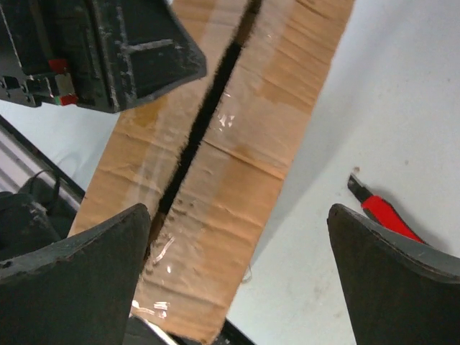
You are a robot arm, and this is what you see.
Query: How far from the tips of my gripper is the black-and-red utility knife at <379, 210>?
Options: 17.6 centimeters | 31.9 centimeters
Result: 31.9 centimeters
